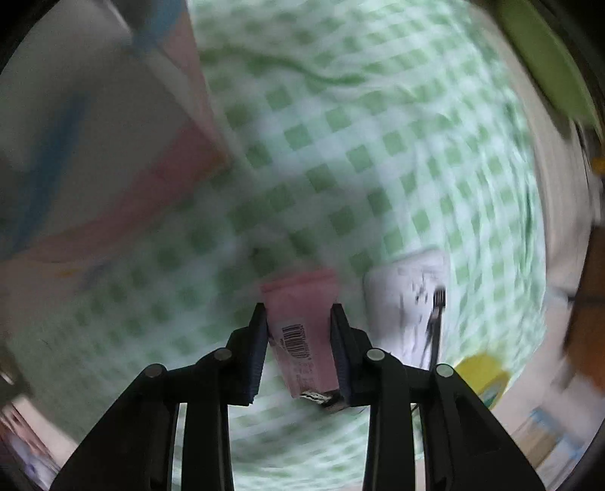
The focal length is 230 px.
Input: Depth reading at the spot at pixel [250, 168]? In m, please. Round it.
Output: 0.15
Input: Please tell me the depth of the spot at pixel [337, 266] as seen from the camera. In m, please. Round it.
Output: 0.16
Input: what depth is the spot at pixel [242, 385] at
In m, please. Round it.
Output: 0.07
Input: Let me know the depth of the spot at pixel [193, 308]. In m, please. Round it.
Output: 0.16
